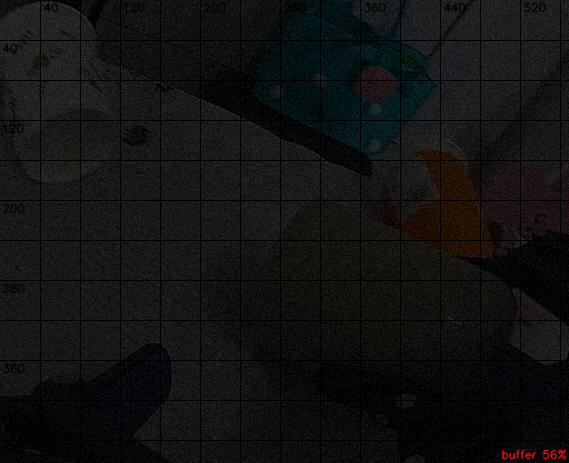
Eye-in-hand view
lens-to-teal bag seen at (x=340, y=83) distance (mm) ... 841
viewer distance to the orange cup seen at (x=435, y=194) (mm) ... 354
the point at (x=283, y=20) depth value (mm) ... 873
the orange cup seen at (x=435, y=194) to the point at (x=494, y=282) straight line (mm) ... 177
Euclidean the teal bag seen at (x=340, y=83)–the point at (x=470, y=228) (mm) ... 569
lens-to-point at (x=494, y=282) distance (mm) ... 186
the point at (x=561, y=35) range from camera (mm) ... 1060
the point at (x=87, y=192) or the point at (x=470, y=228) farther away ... point at (x=470, y=228)
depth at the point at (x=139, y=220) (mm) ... 254
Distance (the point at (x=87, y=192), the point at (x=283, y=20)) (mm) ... 737
